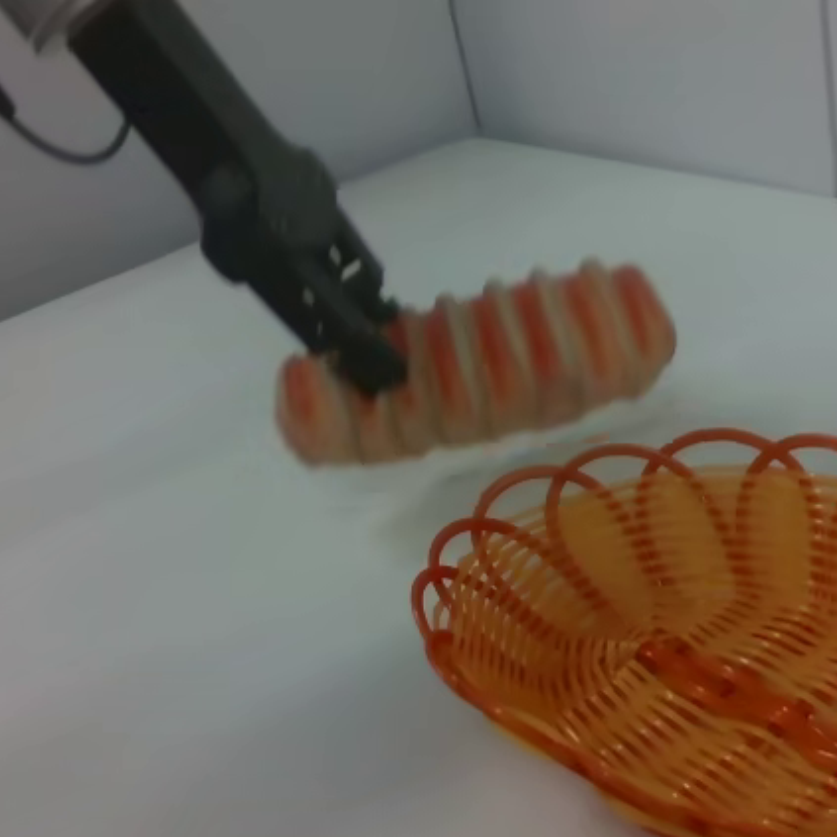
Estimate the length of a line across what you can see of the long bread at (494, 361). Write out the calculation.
True span ~ 15.1 cm
Edge pixels: (275, 411), (671, 322)
Apparent span = sqrt((671 - 275)**2 + (411 - 322)**2) = 406 px
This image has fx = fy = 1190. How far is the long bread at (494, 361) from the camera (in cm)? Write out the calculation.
Distance = focal length * true span / apparent span = 1190 * 15.1 / 406 = 44.3 cm
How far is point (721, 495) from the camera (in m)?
0.37
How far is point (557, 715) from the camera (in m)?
0.34
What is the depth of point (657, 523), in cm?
37.8
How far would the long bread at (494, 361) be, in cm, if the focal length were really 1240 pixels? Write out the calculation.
Distance = focal length * true span / apparent span = 1240 * 15.1 / 406 = 46.1 cm
